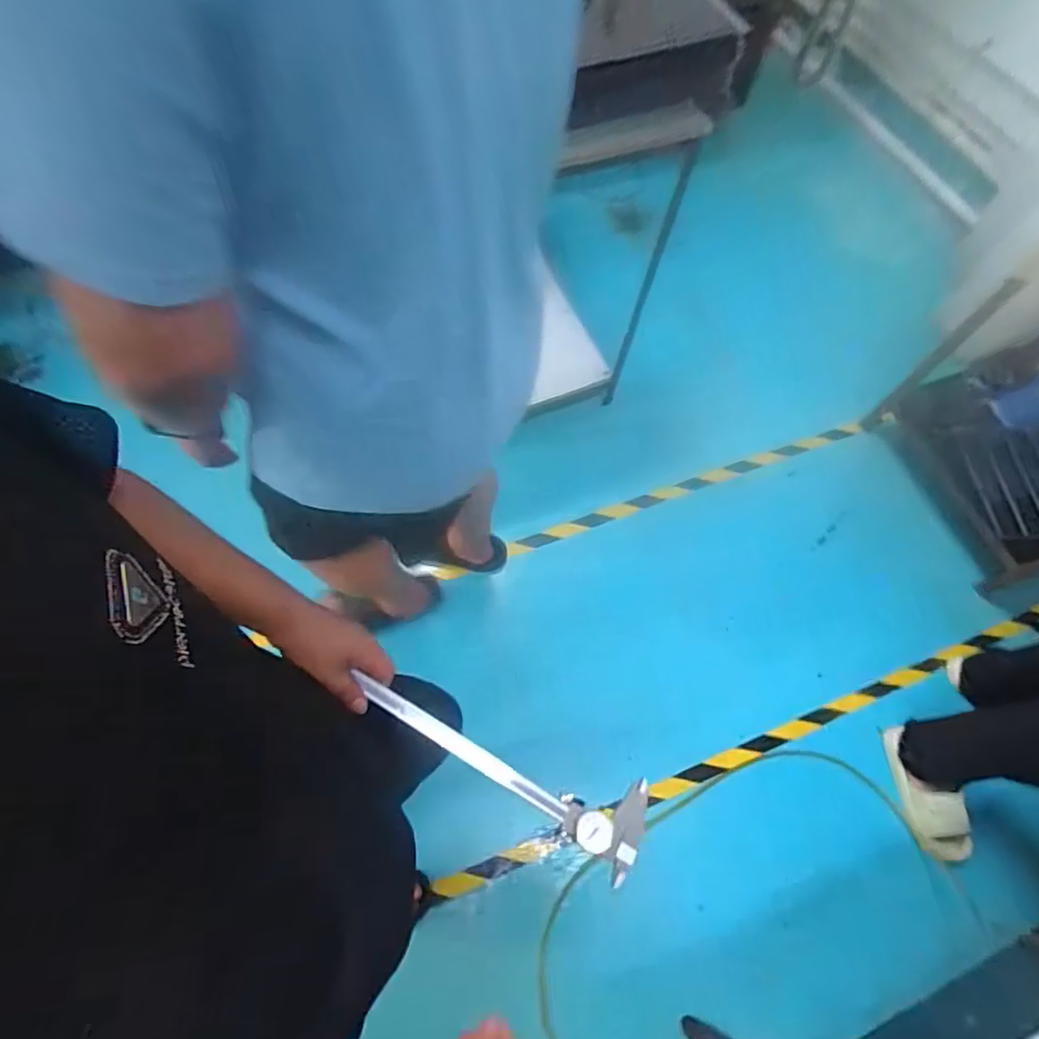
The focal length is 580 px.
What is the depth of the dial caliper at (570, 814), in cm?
56.5
